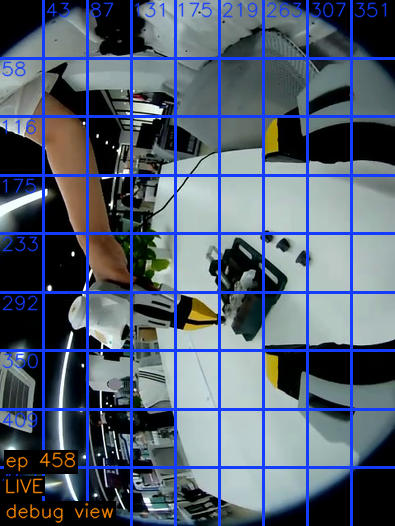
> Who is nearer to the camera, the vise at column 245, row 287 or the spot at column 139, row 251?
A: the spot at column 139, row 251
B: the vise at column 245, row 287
B: the vise at column 245, row 287
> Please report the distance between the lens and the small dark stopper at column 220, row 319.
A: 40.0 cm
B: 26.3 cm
B: 26.3 cm
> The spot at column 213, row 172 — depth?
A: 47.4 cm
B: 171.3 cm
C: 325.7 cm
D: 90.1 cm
A: 47.4 cm
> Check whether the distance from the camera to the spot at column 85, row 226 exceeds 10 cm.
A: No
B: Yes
B: Yes
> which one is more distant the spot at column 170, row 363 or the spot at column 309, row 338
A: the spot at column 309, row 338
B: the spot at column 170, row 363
B: the spot at column 170, row 363
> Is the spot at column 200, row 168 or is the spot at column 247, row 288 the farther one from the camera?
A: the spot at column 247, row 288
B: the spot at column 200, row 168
B: the spot at column 200, row 168
